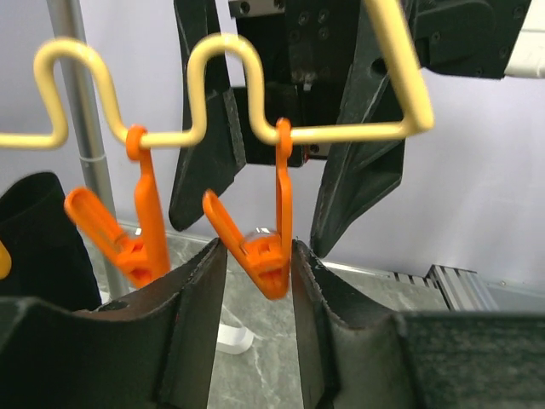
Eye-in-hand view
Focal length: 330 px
The metal pole: nearer than 100 mm to the end effector's fingertips? no
What is the current distance between the fingertips and the orange clip at pixel (264, 256)? roughly 14 mm
